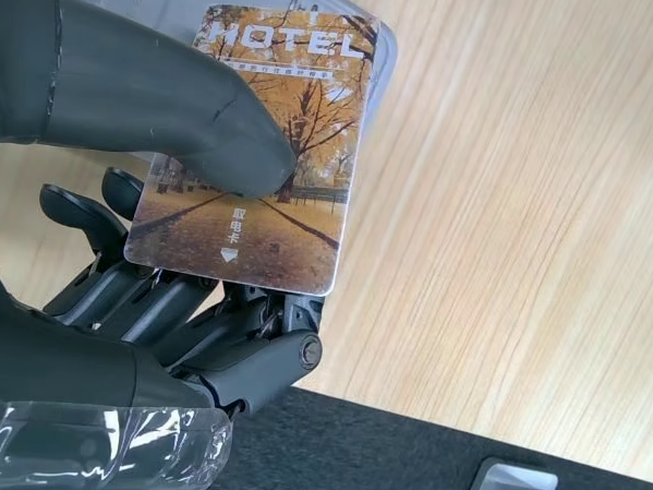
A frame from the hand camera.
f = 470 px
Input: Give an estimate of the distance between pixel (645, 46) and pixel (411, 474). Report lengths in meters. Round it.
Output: around 1.22 m
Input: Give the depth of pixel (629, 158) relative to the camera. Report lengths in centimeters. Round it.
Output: around 29 cm
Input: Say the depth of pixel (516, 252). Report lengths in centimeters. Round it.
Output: around 27 cm
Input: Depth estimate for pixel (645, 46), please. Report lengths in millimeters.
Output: around 276 mm
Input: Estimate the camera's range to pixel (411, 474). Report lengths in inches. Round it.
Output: around 50 in
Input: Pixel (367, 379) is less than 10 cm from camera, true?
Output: no
